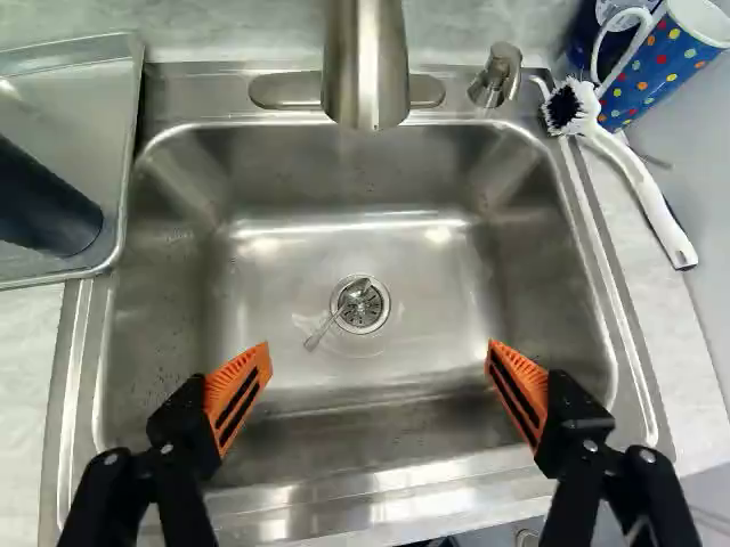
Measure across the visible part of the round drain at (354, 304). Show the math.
Real size: about 11.4 cm
Edges: (330, 304), (389, 304)
Apparent size = 389 - 330 = 59 px
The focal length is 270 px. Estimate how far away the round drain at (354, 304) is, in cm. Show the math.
Depth = focal length * real size / apparent size = 270 * 11.4 / 59 = 52.2 cm
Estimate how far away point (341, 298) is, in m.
0.522
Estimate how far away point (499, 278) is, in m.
0.503
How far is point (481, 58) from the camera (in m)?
0.410
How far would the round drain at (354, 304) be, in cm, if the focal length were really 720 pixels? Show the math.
Depth = focal length * real size / apparent size = 720 * 11.4 / 59 = 139.1 cm
